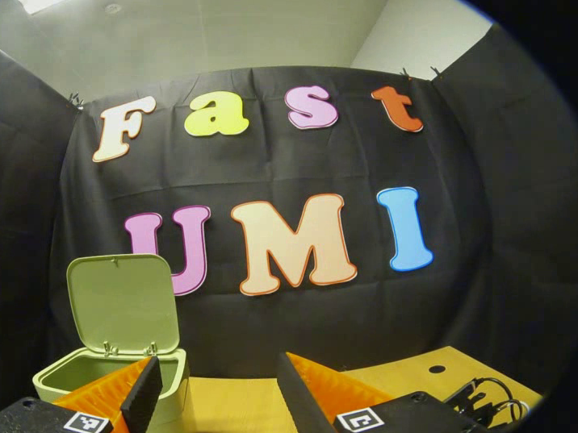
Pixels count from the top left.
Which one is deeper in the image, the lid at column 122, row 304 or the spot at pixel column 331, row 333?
The spot at pixel column 331, row 333.

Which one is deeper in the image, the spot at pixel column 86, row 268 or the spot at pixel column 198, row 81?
The spot at pixel column 198, row 81.

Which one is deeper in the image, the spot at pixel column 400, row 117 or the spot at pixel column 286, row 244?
The spot at pixel column 400, row 117.

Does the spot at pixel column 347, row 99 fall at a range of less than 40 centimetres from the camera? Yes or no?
No.

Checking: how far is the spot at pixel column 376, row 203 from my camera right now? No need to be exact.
Roughly 78 centimetres.

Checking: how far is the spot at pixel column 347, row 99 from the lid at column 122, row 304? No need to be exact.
Roughly 99 centimetres.

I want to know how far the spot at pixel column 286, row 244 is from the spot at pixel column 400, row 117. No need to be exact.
Roughly 71 centimetres.

